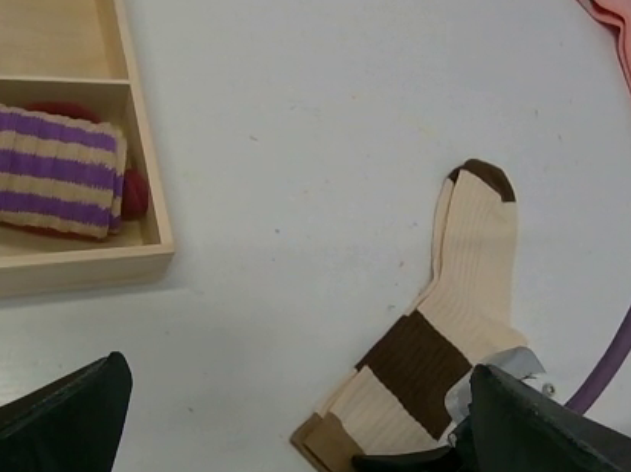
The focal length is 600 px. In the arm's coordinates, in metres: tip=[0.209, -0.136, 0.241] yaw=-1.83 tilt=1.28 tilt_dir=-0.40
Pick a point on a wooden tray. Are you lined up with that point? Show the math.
Wooden tray: pixel (5, 281)
Spot straight below the gripper: (137, 463)
Gap right in the image ≈ -0.086 m
Gap up in the image ≈ 0.087 m
Image right, in the arm's axes = (cos(yaw), sin(yaw)) = (cos(-1.83), sin(-1.83)) = (-0.256, -0.967)
Image up, in the arm's axes = (-sin(yaw), cos(yaw)) = (0.967, -0.256)
Move = gap right × image right + gap up × image up = -0.086 × (-0.256, -0.967) + 0.087 × (0.967, -0.256) = (0.106, 0.061) m
New position = tip + move = (0.209, -0.136) + (0.106, 0.061) = (0.315, -0.075) m
Distance to move = √(0.106² + 0.061²) = 0.122 m
Lined up (within 0.02 m)? 0.122 ≥ 0.02, so no
